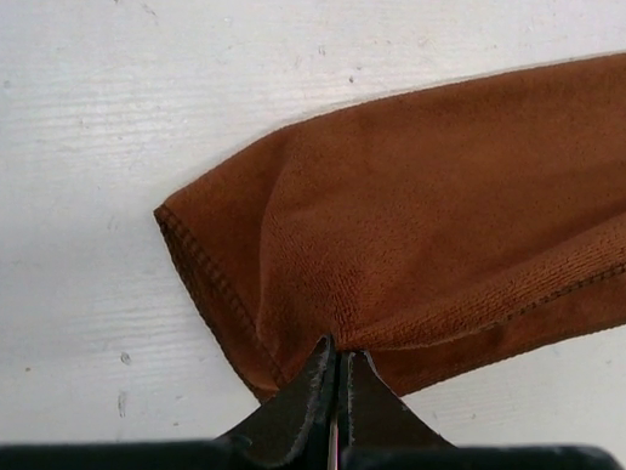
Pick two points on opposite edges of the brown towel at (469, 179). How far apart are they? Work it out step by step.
True span ~ 14.6 cm
Endpoints: (441, 86), (521, 351)
Span in the image = sqrt((521 - 441)**2 + (351 - 86)**2) = 277 px
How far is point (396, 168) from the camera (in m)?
0.223
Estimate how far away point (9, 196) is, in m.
0.193
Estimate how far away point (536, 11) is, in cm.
23.6
